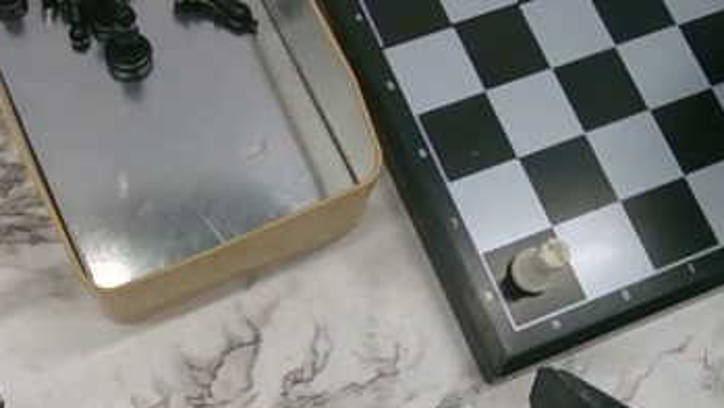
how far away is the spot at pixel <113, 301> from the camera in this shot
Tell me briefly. Roughly 30.8 centimeters.
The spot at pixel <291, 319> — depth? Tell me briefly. The depth is 35.1 centimeters.
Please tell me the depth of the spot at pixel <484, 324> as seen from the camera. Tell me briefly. 34.7 centimeters from the camera.
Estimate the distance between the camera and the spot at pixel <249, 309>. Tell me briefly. I'd say 34.9 centimeters.
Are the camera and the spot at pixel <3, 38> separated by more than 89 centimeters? nope
